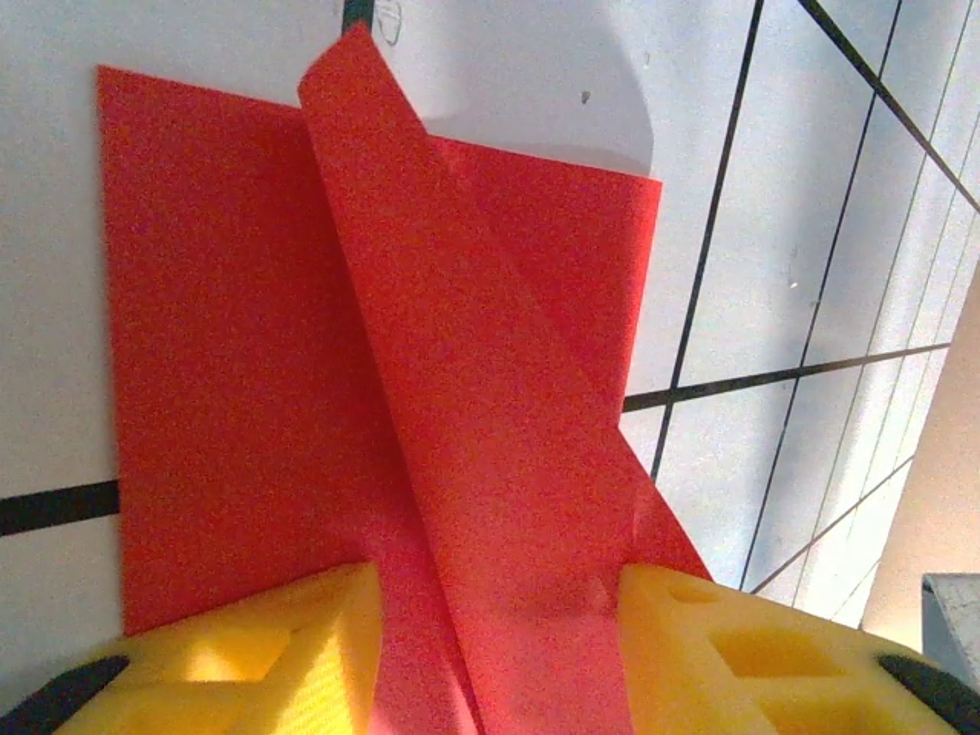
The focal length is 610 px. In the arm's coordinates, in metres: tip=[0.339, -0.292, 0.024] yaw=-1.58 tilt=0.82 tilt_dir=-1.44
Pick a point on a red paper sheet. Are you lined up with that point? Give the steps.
Red paper sheet: at (525, 481)
Going straight down, the gripper lands at: (496, 591)
Gap right in the image ≈ -0.002 m
Gap up in the image ≈ 0.023 m
Image right, in the arm's axes = (cos(yaw), sin(yaw)) = (cos(-1.58), sin(-1.58)) = (-0.009, -1.000)
Image up, in the arm's axes = (-sin(yaw), cos(yaw)) = (1.000, -0.009)
Move = gap right × image right + gap up × image up = -0.002 × (-0.009, -1.000) + 0.023 × (1.000, -0.009) = (0.023, 0.002) m
Target = tip + move = (0.339, -0.292) + (0.023, 0.002) = (0.362, -0.290) m
Distance to move = √(0.023² + 0.002²) = 0.023 m
Lined up (within 0.02 m)? 0.023 ≥ 0.02, so no
